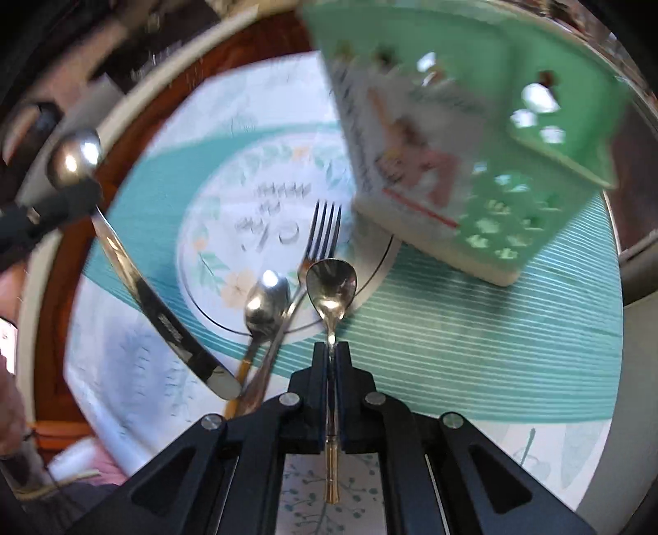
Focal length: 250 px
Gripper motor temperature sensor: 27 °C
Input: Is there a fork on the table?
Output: Yes, a fork is lying on the table among the spoons.
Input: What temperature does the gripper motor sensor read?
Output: 27 °C
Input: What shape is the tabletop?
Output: The tabletop looks round.
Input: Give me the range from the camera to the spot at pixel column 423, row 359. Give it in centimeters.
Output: 13.0 centimetres, roughly.
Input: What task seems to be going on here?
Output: Sorting cutlery, probably into the holder
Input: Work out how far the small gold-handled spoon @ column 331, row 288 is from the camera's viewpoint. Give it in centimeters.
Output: Somewhere near 13.8 centimetres.
